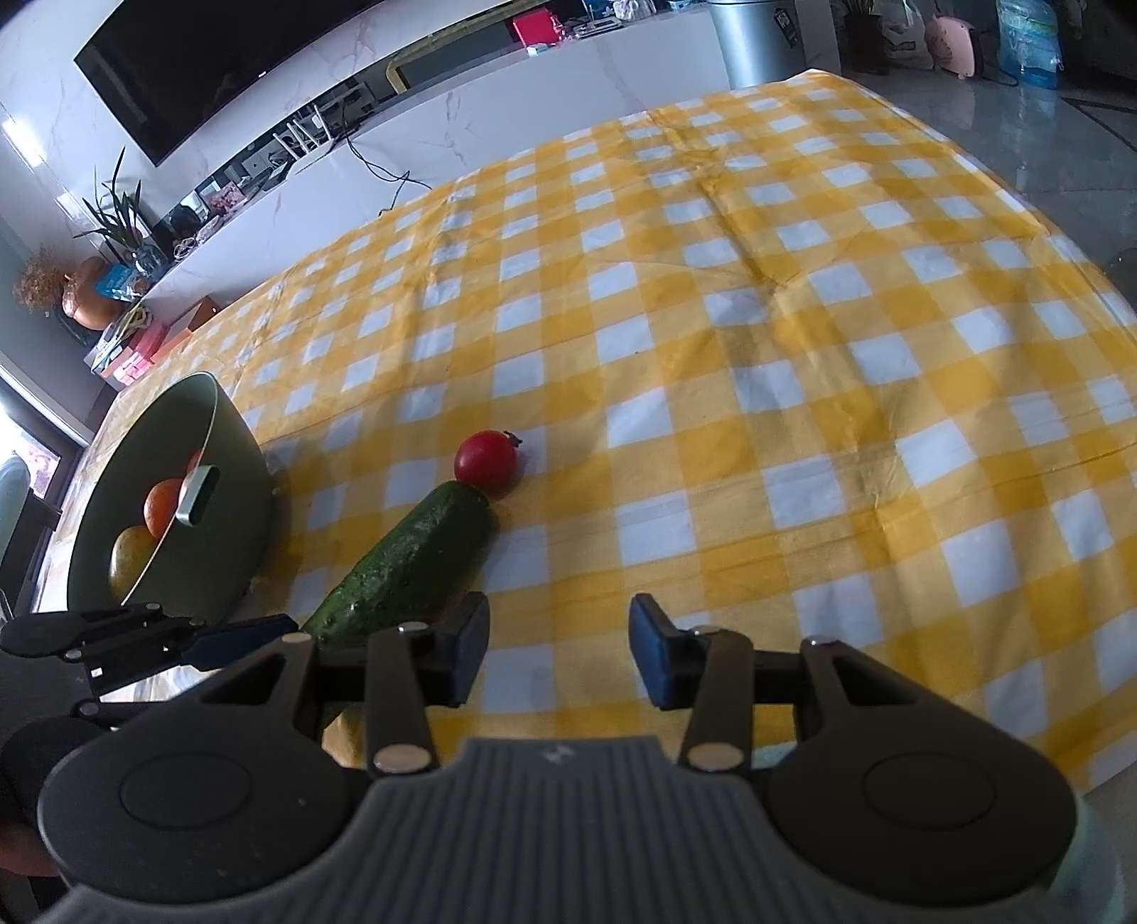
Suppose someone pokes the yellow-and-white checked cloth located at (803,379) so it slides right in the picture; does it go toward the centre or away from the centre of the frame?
away from the centre

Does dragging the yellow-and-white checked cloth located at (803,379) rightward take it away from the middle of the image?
yes

